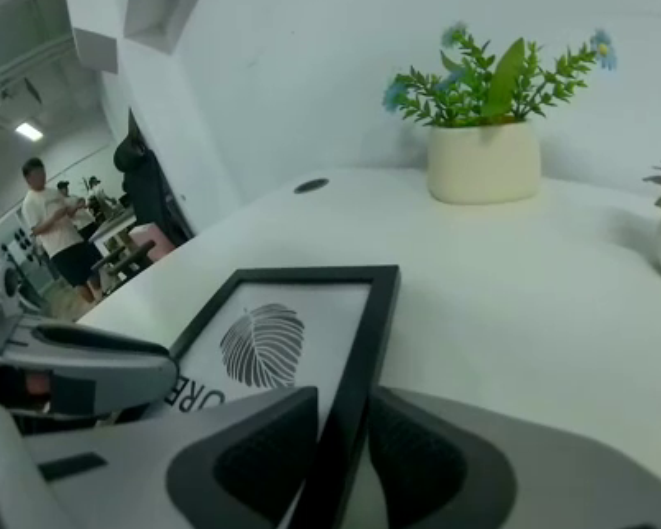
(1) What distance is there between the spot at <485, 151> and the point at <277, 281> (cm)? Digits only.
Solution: 21.8
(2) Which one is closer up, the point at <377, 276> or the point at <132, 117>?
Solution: point at <377, 276>
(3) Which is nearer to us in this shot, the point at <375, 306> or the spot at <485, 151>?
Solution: point at <375, 306>
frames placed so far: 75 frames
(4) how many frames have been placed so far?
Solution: 75 frames
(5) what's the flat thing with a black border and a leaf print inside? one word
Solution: frame
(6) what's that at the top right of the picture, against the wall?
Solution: it's a potted plant with green leaves and blue flowers.
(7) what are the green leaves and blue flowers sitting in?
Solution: a cream-coloured pot
